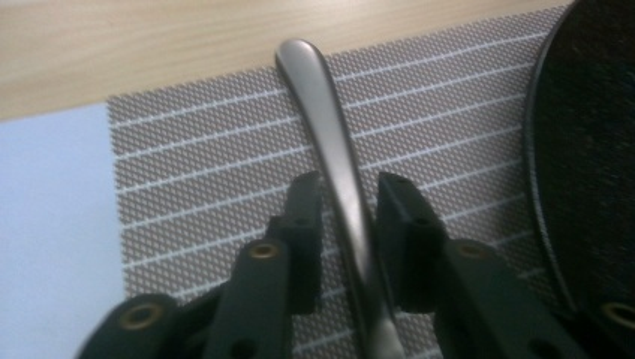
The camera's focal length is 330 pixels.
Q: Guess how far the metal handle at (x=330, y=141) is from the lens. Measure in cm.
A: 11.4 cm
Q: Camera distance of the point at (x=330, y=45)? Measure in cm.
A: 13.4 cm
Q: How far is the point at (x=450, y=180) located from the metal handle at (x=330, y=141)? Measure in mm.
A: 46 mm
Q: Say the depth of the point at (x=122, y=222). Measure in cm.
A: 10.7 cm
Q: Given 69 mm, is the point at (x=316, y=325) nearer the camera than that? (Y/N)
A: N
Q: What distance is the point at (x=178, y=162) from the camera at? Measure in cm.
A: 11.4 cm
